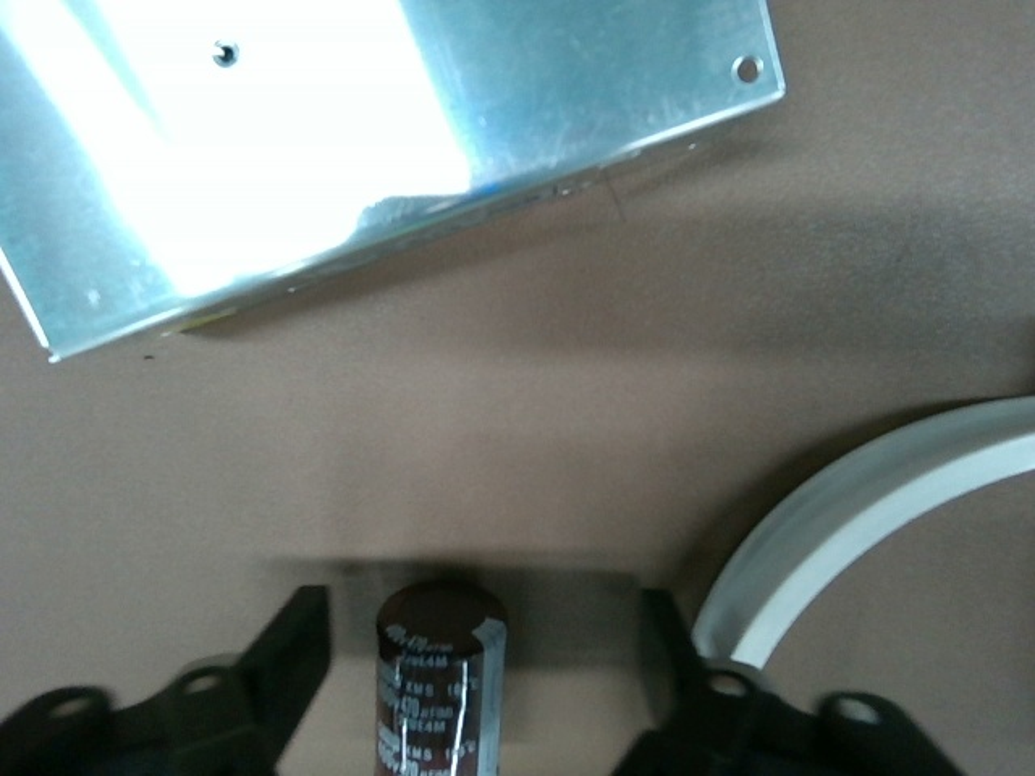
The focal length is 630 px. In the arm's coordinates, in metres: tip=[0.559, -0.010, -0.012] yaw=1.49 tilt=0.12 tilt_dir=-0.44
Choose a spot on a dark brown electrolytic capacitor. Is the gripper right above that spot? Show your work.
Dark brown electrolytic capacitor: pixel (440, 678)
Spot straight below the gripper: (483, 631)
Offset right in the image ≈ -0.006 m
Offset up in the image ≈ 0.009 m, after correcting for the viewing angle (in raw pixels, the point is below the landing spot)
Image right, in the arm's axes = (cos(yaw), sin(yaw)) = (cos(1.49), sin(1.49)) = (0.081, 0.997)
Image up, in the arm's axes = (-sin(yaw), cos(yaw)) = (-0.997, 0.081)
Move = offset right * image right + offset up * image up = -0.006 * (0.081, 0.997) + 0.009 * (-0.997, 0.081) = (-0.009, -0.005) m
Goal = tip + move = (0.559, -0.010) + (-0.009, -0.005) = (0.550, -0.015) m
Length of the move = sqrt((-0.009)^2 + (-0.005)^2) = 0.010 m
Lined up (within 0.02 m)? 0.010 < 0.02, so yes
